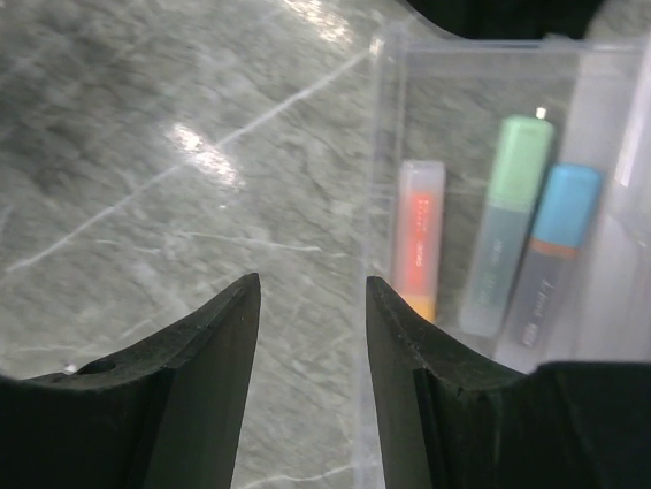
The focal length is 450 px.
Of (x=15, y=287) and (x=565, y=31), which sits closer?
(x=565, y=31)

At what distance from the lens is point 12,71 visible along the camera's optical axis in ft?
0.918

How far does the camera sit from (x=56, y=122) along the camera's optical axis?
284mm

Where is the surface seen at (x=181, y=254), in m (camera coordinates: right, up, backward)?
(-0.093, -0.007, -0.293)

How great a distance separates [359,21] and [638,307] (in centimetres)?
19.1

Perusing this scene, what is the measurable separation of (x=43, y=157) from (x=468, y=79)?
0.881ft

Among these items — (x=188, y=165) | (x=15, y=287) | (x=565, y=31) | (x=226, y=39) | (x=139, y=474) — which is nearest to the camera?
(x=139, y=474)

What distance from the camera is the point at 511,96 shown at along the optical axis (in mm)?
237

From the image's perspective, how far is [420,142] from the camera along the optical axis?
0.824ft

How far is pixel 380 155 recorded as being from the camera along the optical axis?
25.7 centimetres

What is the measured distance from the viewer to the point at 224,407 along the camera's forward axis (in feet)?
0.343

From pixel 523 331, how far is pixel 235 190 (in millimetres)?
189

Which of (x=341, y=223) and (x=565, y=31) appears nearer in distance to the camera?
(x=565, y=31)

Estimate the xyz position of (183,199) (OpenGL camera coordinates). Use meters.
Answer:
(-0.089, 0.028, -0.283)

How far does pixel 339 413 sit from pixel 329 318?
0.068m

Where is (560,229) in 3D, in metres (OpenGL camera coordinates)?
(0.117, 0.007, -0.224)

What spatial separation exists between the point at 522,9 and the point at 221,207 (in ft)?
0.641

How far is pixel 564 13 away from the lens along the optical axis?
21.1 centimetres

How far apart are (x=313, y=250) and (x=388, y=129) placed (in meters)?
0.084

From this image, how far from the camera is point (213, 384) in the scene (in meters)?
0.093

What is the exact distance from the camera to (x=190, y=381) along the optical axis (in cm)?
7.9

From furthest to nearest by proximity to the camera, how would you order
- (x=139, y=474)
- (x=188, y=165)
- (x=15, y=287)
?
(x=15, y=287) → (x=188, y=165) → (x=139, y=474)

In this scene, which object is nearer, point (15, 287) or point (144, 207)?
point (144, 207)
